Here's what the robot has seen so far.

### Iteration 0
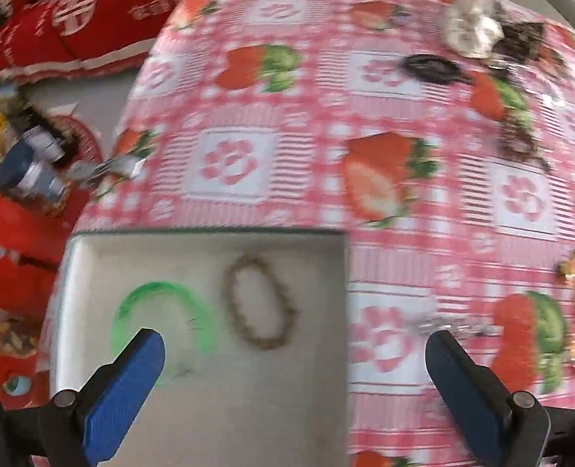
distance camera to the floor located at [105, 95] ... 104 centimeters
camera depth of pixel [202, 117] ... 27 centimeters

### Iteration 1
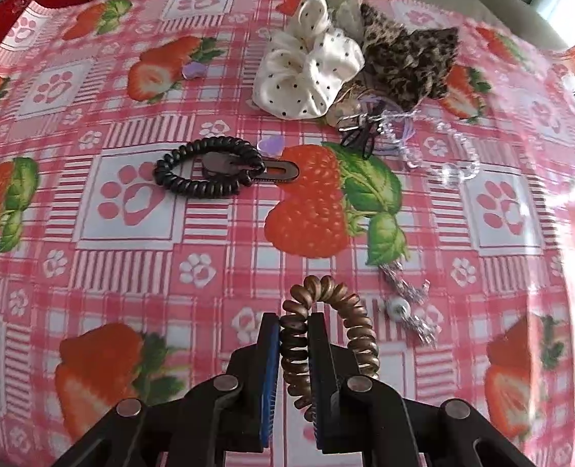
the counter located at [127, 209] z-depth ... 17 centimeters
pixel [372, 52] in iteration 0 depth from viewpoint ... 29 centimeters
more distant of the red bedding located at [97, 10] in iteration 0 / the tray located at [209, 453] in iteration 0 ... the red bedding
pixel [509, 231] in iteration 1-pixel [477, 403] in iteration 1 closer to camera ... pixel [477, 403] in iteration 1
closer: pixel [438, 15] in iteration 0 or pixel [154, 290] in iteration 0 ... pixel [154, 290] in iteration 0
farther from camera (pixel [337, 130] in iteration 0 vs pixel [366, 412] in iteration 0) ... pixel [337, 130] in iteration 0
